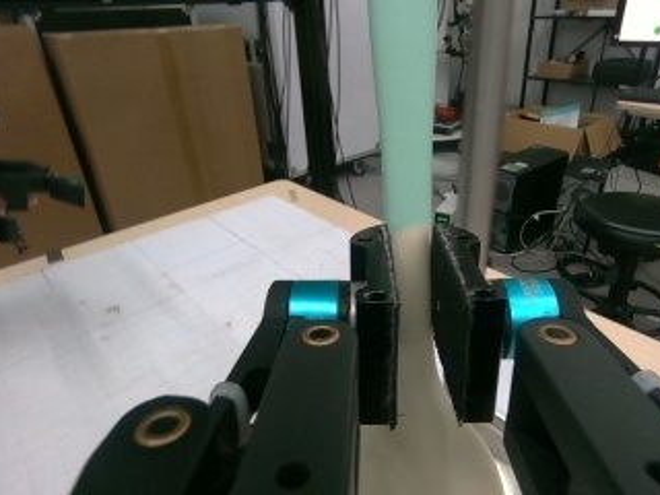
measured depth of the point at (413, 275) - 9.8 centimeters
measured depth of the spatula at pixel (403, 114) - 8.9 centimeters
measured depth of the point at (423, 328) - 9.9 centimeters
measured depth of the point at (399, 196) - 9.4 centimeters
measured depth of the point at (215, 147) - 216.3 centimeters
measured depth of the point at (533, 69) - 314.4 centimeters
